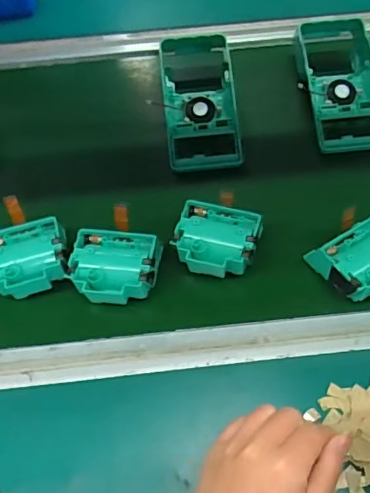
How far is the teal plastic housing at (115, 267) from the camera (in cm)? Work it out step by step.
Endpoints: (67, 263), (160, 263)
Physical size ≈ 8.7 cm
Size in pixels = 160 - 67 = 93 px
Focal length ≈ 500 px
Distance from the camera = focal length · physical size / size in pixels = 500 · 8.7 / 93 = 46.8 cm
